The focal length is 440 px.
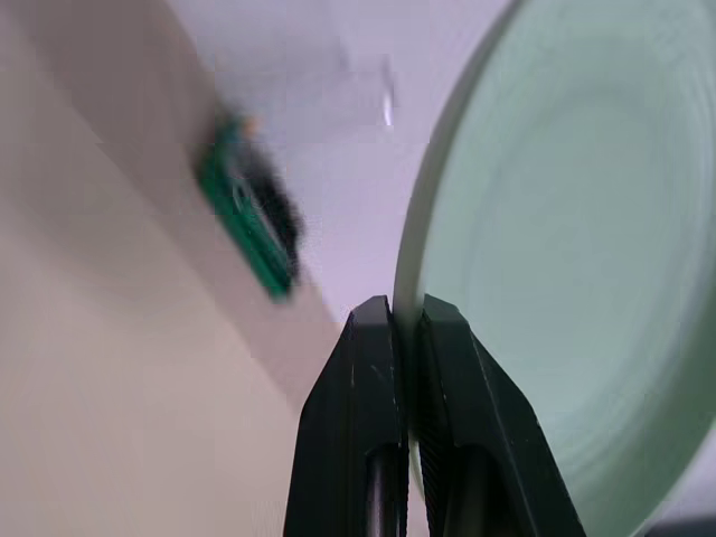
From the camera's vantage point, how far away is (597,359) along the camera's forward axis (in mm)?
167

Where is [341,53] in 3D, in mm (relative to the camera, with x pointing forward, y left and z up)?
(388, 14, 198)

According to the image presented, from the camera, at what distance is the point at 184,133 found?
325 mm

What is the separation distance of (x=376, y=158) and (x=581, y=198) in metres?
0.332

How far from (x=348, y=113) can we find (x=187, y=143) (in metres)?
0.163

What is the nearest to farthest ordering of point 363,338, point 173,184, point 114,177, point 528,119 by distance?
point 363,338 → point 528,119 → point 114,177 → point 173,184

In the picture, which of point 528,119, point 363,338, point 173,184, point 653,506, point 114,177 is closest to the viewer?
point 363,338

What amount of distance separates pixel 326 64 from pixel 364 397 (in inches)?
15.34

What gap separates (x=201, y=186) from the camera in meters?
0.329

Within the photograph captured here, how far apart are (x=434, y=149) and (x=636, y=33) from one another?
0.094m

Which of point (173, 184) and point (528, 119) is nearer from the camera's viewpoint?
point (528, 119)

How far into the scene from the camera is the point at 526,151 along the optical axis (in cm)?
12.2

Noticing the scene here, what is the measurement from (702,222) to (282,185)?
374 mm

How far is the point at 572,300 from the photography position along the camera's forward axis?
0.496ft

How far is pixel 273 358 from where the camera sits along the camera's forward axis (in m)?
0.370

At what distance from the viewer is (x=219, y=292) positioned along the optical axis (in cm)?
31.4

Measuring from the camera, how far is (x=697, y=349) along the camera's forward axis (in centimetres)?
18.2

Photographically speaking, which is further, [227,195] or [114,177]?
[227,195]

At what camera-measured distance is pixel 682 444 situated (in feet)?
0.566

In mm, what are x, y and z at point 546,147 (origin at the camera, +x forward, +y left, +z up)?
(127, -55, 37)

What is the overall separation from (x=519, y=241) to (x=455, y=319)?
2.38 inches

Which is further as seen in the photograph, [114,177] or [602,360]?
[114,177]

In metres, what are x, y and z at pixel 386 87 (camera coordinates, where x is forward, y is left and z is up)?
(0.410, -0.027, 0.175)
